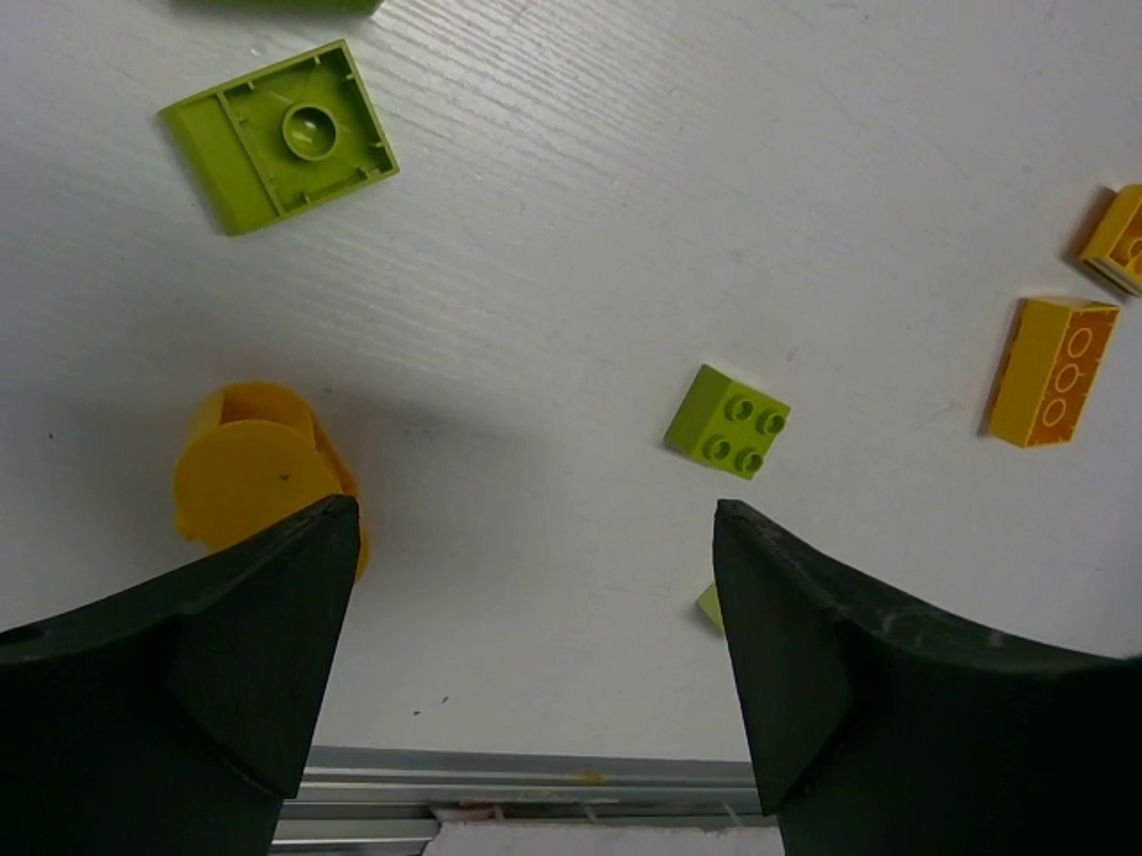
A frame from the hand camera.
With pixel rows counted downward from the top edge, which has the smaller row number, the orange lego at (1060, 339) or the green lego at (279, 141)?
The green lego.
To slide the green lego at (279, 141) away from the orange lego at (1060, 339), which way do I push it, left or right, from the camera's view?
Left.
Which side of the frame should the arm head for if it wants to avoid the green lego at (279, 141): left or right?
Right.
